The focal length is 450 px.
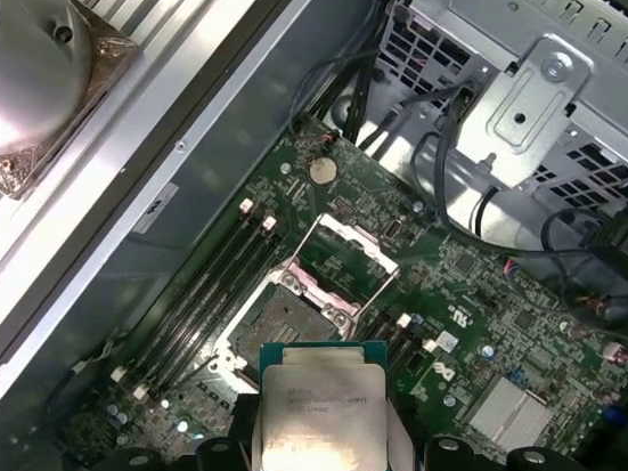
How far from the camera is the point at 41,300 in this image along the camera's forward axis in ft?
0.58

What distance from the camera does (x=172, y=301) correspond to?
1.055 ft

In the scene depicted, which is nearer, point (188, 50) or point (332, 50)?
point (332, 50)

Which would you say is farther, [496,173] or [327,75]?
[327,75]

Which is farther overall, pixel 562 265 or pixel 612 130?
pixel 562 265

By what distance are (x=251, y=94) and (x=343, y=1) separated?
9.7 centimetres

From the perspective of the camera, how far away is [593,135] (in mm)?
259

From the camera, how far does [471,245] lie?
332 mm

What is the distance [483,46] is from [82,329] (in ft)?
0.91

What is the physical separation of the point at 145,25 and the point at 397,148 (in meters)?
0.23

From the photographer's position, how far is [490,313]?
329 mm

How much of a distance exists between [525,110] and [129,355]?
0.993 ft

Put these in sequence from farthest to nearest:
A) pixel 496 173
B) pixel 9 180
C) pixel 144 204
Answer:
1. pixel 9 180
2. pixel 496 173
3. pixel 144 204

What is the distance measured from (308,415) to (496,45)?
227 mm

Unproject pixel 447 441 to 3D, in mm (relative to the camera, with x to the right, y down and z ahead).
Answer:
(33, 51, 112)

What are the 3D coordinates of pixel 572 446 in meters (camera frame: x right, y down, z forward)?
(0.183, 0.149, 0.322)

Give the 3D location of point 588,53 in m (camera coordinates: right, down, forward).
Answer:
(0.155, -0.103, 0.259)

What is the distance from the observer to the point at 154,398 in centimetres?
30.6

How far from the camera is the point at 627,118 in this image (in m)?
0.26

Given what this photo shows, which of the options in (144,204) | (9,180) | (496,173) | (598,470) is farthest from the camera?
(9,180)

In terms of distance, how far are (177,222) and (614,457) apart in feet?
1.02

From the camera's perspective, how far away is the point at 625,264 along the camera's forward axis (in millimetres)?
270

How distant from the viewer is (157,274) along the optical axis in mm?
299
